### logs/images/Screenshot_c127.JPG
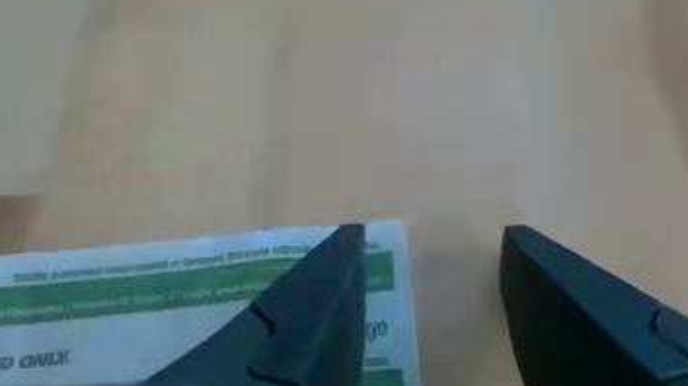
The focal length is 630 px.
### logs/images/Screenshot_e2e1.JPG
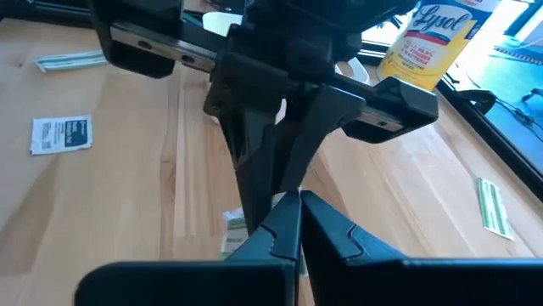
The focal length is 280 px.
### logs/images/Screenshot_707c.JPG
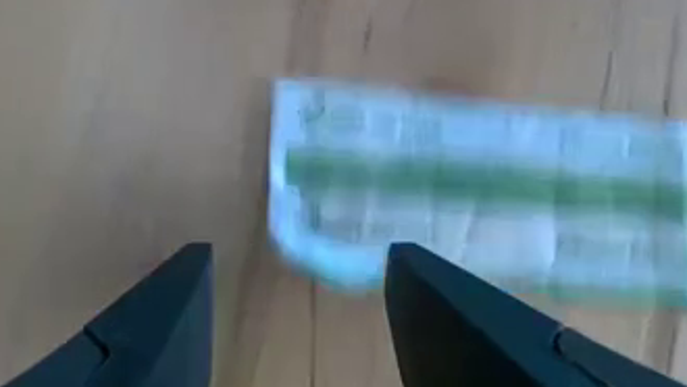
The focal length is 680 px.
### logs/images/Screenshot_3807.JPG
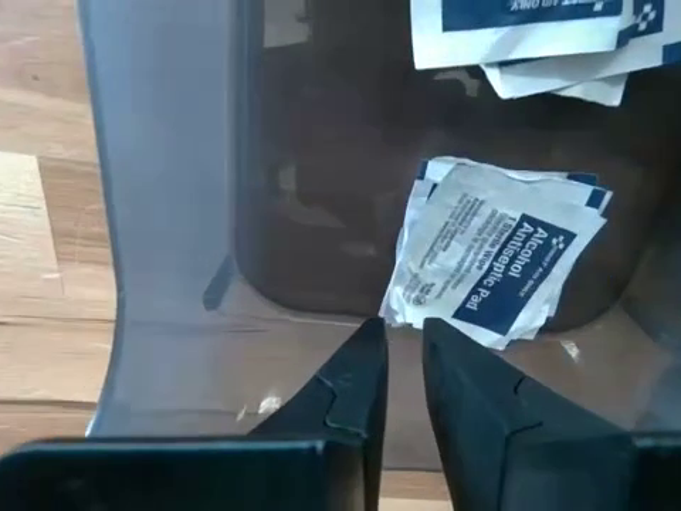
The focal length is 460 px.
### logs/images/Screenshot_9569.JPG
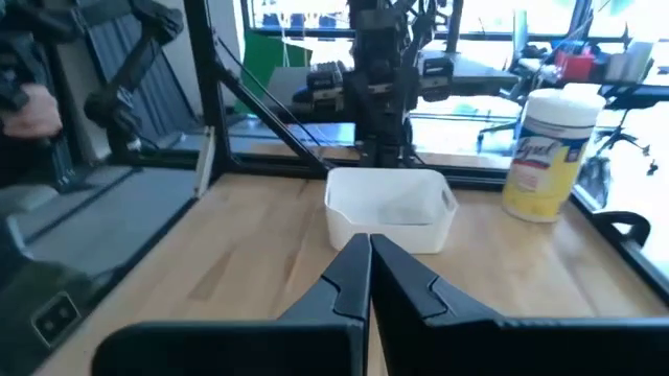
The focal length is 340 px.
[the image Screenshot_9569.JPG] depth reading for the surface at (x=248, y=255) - 518 mm
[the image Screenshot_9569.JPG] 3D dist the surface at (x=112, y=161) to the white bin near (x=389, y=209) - 660 mm
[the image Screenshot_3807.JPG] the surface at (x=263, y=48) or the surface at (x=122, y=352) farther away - The surface at (x=122, y=352)
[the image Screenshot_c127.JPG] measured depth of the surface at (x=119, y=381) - 100 mm
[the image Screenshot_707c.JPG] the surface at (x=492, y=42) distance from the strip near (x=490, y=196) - 30 mm
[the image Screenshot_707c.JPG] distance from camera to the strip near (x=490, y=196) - 131 mm
